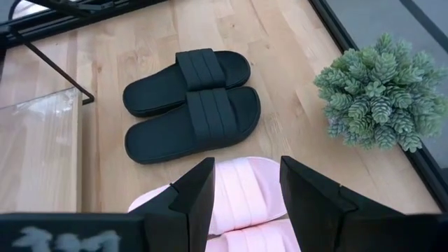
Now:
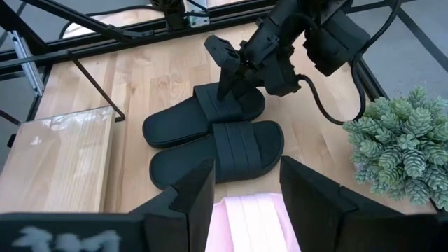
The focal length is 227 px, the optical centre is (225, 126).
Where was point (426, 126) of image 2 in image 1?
[391, 71]
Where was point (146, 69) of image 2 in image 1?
[111, 45]
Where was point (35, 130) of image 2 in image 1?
out of view
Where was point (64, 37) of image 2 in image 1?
[14, 17]
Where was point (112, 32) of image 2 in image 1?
[67, 7]
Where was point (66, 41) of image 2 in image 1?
[18, 22]
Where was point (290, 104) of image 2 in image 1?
[264, 68]
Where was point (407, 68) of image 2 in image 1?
[383, 26]
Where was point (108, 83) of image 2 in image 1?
[71, 64]
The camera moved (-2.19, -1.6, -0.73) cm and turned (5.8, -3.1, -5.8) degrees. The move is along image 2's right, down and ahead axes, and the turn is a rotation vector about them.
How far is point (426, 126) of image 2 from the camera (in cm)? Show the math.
Same point in image 1: (391, 71)
Lens distortion: small
Corrected for the turn = (391, 71) rotated by (-5.8, 3.1, 5.8) degrees = (412, 111)
Parallax in y = 111 - 126 = -15 px
Pixels from centre = 111 - 126 = -15 px
Depth = (focal length · move down - pixels from centre · move ahead) / parallax = (227 · (-1.6) - (-15) · (-0.73)) / (-15) = (-363.2 - 10.95) / (-15) = -374.15 / (-15) = 24.9 cm
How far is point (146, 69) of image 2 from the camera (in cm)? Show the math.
Same point in image 1: (111, 45)
Lens distortion: small
Corrected for the turn = (111, 45) rotated by (-5.8, 3.1, 5.8) degrees = (136, 62)
Parallax in x = 136 - 146 = -10 px
Pixels from centre = 136 - 225 = -89 px
Depth = (focal length · move right - pixels from centre · move ahead) / parallax = (227 · (-2.19) - (-89) · (-0.73)) / (-10) = (-497.13 - 64.97) / (-10) = -562.1 / (-10) = 56.2 cm
